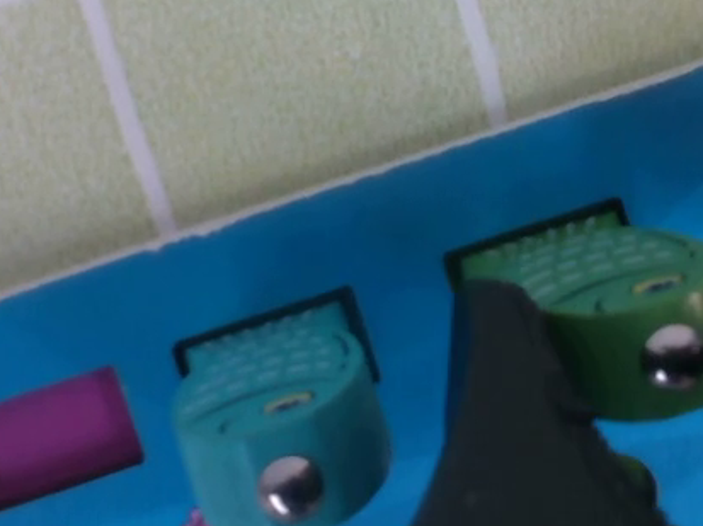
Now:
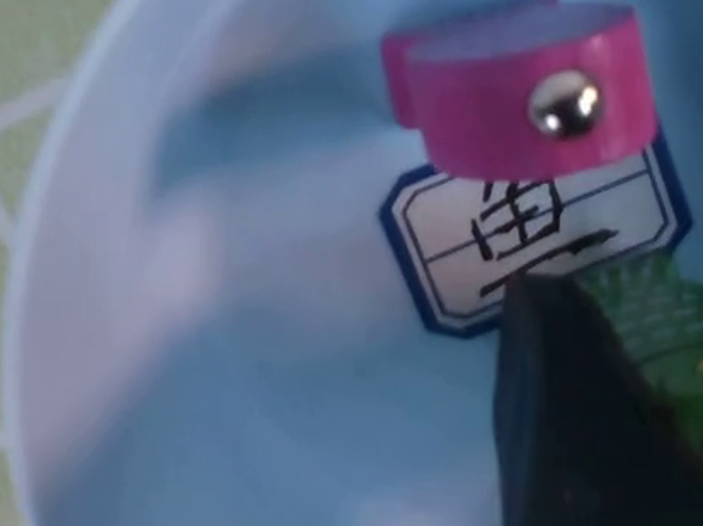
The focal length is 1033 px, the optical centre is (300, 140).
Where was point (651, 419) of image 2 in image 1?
on the gripper
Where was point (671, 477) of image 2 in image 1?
on the gripper
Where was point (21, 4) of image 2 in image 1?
out of view
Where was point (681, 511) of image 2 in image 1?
on the gripper
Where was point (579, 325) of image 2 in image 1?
on the gripper
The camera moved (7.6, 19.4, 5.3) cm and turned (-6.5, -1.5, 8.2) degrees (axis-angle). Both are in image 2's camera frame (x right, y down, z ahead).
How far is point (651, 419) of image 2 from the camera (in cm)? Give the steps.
In image 1: it moves with the camera, so can't triangulate
Estimated depth ≈ 8.1 cm
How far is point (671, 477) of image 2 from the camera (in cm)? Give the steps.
In image 1: it moves with the camera, so can't triangulate
Estimated depth ≈ 7.2 cm
